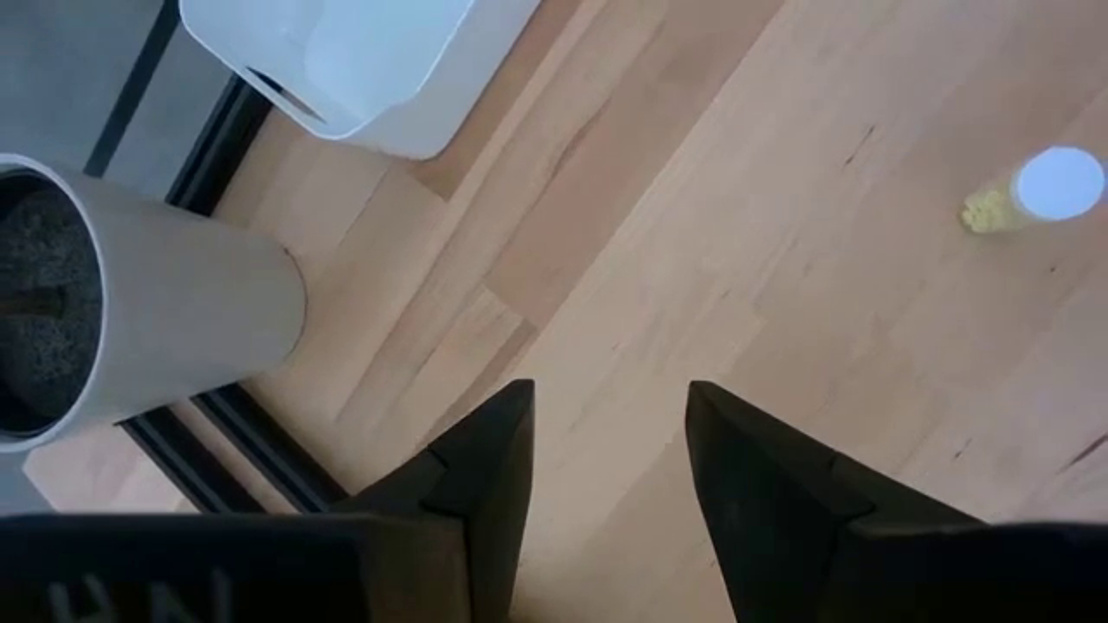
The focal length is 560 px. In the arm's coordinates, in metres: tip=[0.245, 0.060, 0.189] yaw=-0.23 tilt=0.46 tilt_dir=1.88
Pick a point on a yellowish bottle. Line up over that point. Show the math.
Yellowish bottle: pixel (1051, 189)
Where the gripper would land: (671, 368)
Error right in the image ≈ 0.145 m
Error up in the image ≈ 0.071 m
Image right, in the arm's axes = (cos(yaw), sin(yaw)) = (cos(-0.23), sin(-0.23)) = (0.974, -0.228)
Image up, in the arm's axes = (-sin(yaw), cos(yaw)) = (0.228, 0.974)
Move = error right * image right + error up * image up = 0.145 * (0.974, -0.228) + 0.071 * (0.228, 0.974) = (0.157, 0.036) m
Goal = tip + move = (0.245, 0.060) + (0.157, 0.036) = (0.402, 0.096) m
Length of the move = sqrt(0.157^2 + 0.036^2) = 0.161 m
Lined up already (within 0.02 m)? 0.161 >= 0.02, so no
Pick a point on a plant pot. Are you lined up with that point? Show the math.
Plant pot: pixel (179, 291)
Where the gripper would land: (671, 368)
Error right in the image ≈ -0.227 m
Error up in the image ≈ 0.040 m
Image right, in the arm's axes = (cos(yaw), sin(yaw)) = (cos(-0.23), sin(-0.23)) = (0.974, -0.228)
Image up, in the arm's axes = (-sin(yaw), cos(yaw)) = (0.228, 0.974)
Move = error right * image right + error up * image up = -0.227 * (0.974, -0.228) + 0.040 * (0.228, 0.974) = (-0.212, 0.091) m
Goal = tip + move = (0.245, 0.060) + (-0.212, 0.091) = (0.033, 0.151) m
Length of the move = sqrt((-0.212)^2 + 0.091^2) = 0.231 m
Lined up (within 0.02 m)? 0.231 >= 0.02, so no
